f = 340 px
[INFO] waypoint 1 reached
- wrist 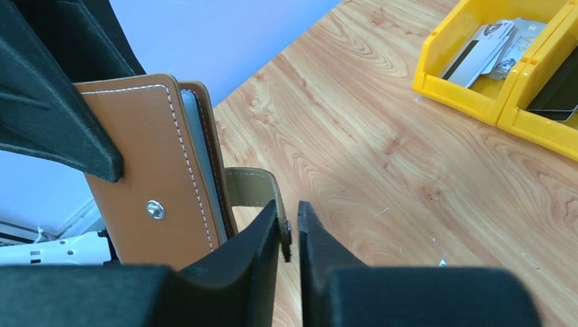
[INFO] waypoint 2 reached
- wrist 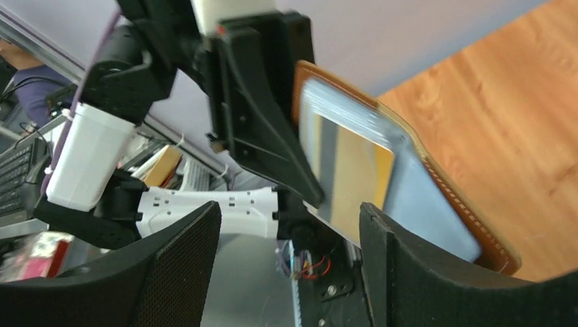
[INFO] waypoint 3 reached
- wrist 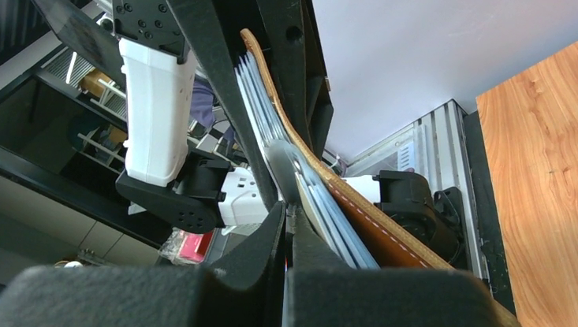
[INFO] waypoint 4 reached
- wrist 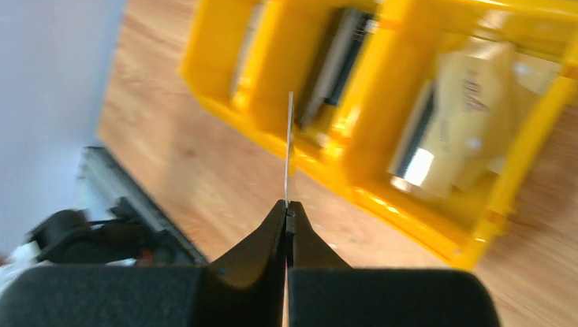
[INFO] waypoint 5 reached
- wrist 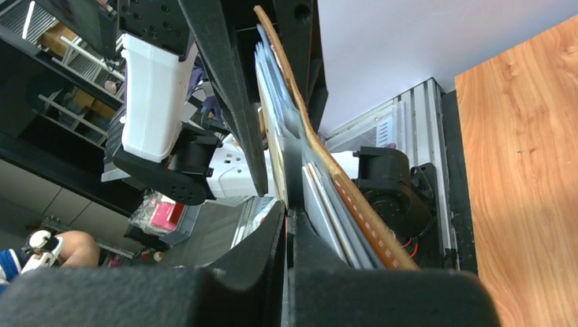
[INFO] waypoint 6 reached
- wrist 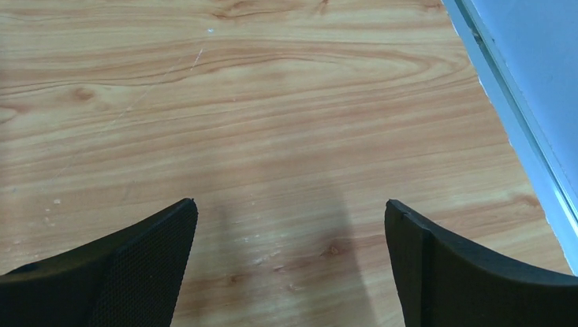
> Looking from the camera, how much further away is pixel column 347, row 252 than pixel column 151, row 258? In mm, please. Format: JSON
{"answer_mm": 74}
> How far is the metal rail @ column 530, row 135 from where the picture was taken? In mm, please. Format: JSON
{"answer_mm": 292}
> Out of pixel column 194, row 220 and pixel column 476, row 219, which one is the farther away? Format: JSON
{"answer": "pixel column 476, row 219"}
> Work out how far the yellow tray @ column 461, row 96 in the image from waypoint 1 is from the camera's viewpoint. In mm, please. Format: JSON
{"answer_mm": 407}
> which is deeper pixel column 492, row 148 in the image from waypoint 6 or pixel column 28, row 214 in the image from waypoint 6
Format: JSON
{"answer": "pixel column 492, row 148 in the image from waypoint 6"}
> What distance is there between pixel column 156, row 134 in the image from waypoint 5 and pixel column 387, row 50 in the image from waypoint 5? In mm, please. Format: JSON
{"answer_mm": 448}
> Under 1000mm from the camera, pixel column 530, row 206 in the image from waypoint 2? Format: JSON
{"answer": true}
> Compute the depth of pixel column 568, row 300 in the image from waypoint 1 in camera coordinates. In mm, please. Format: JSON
{"answer_mm": 307}
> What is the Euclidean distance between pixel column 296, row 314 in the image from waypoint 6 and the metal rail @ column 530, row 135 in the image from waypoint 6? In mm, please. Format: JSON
{"answer_mm": 267}
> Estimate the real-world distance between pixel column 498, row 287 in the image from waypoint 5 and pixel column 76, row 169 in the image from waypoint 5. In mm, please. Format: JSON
{"answer_mm": 4374}
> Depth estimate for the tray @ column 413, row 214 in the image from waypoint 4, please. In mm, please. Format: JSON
{"answer_mm": 260}
